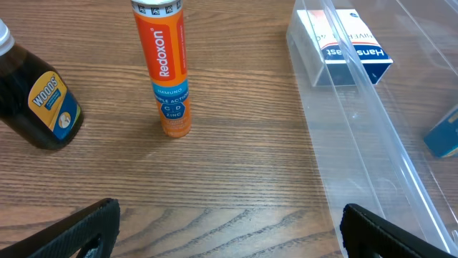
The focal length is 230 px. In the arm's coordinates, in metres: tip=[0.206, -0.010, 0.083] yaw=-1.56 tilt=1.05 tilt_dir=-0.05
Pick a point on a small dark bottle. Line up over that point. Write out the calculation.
Small dark bottle: at (40, 110)
Spot straight below the gripper: (215, 244)
Error right in the image ≈ -0.134 m
Error up in the image ≈ 0.081 m
Image right, in the arm's axes = (cos(yaw), sin(yaw)) = (cos(-1.56), sin(-1.56)) = (0.011, -1.000)
Image up, in the arm's axes = (-sin(yaw), cos(yaw)) = (1.000, 0.011)
Move = error right × image right + error up × image up = -0.134 × (0.011, -1.000) + 0.081 × (1.000, 0.011) = (0.080, 0.135) m
New position = tip + move = (0.206, -0.010) + (0.080, 0.135) = (0.286, 0.125) m
Distance to move = √(0.080² + 0.135²) = 0.157 m
Already lined up (within 0.02 m)? 0.157 ≥ 0.02, so no
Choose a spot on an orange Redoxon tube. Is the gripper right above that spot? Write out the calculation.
Orange Redoxon tube: at (158, 13)
Spot straight below the gripper: (215, 244)
Error right in the image ≈ -0.039 m
Error up in the image ≈ 0.091 m
Image right, in the arm's axes = (cos(yaw), sin(yaw)) = (cos(-1.56), sin(-1.56)) = (0.011, -1.000)
Image up, in the arm's axes = (-sin(yaw), cos(yaw)) = (1.000, 0.011)
Move = error right × image right + error up × image up = -0.039 × (0.011, -1.000) + 0.091 × (1.000, 0.011) = (0.091, 0.040) m
New position = tip + move = (0.206, -0.010) + (0.091, 0.040) = (0.297, 0.030) m
Distance to move = √(0.091² + 0.040²) = 0.099 m
Lined up (within 0.02 m)? 0.099 ≥ 0.02, so no
